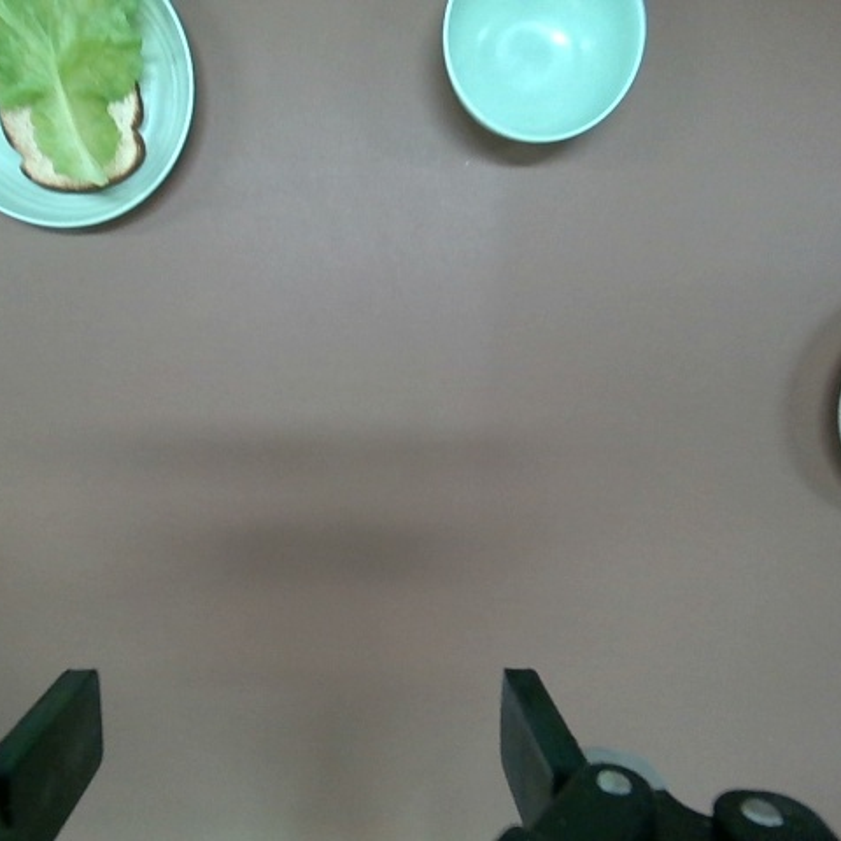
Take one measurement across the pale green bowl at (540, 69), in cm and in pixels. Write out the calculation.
Real size ≈ 12.6 cm
Edge pixels: (447, 71), (636, 71)
Size in pixels = 636 - 447 = 189 px
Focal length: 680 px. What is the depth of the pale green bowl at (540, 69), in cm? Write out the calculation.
Distance from the camera = focal length × real size / size in pixels = 680 × 12.6 / 189 = 45.3 cm
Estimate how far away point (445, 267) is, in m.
0.53
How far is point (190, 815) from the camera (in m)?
0.62
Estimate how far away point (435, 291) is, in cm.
52.9
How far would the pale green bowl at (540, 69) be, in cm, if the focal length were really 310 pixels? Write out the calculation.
Distance from the camera = focal length × real size / size in pixels = 310 × 12.6 / 189 = 20.7 cm
